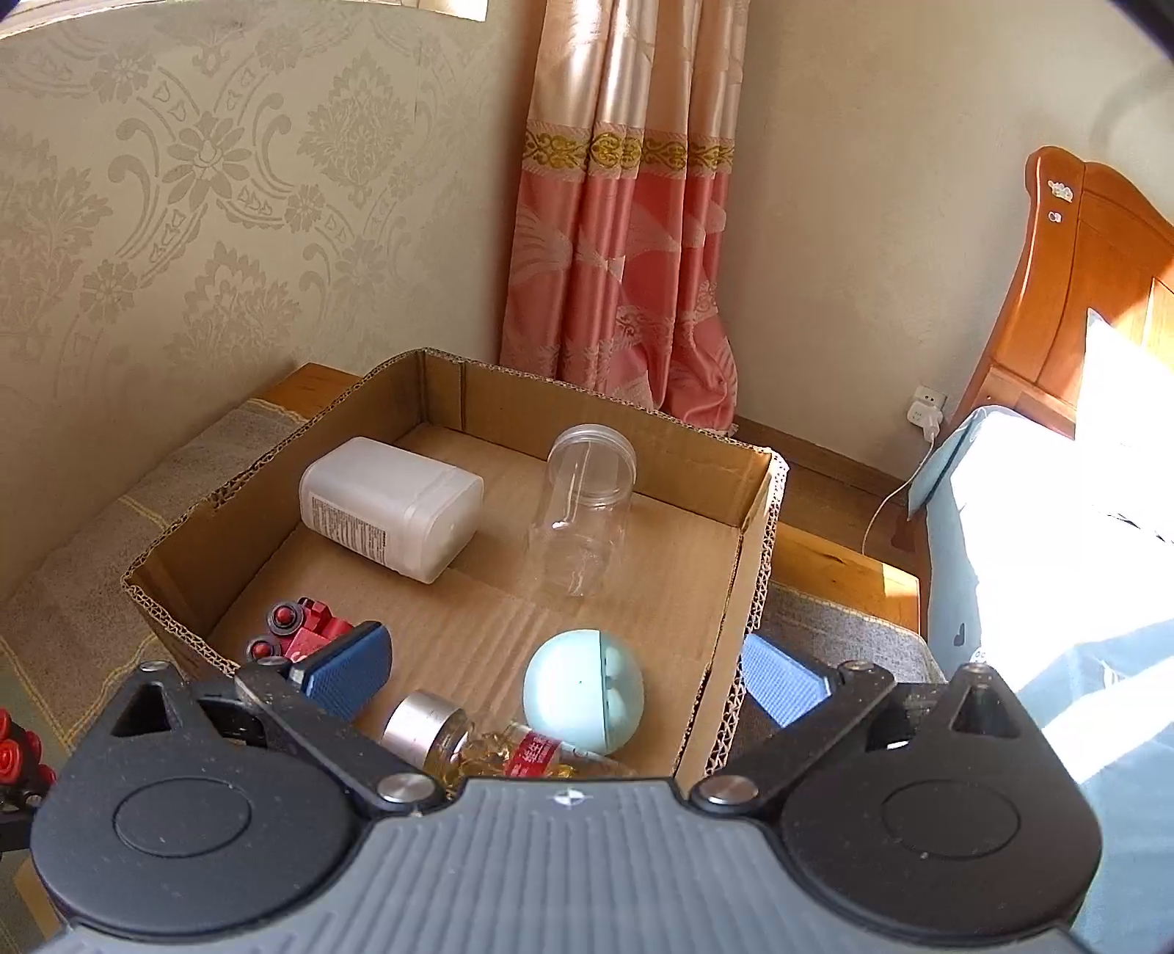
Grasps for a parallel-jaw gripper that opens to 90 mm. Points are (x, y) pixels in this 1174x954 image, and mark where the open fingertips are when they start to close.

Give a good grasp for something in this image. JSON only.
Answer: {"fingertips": [[521, 502], [643, 525]]}

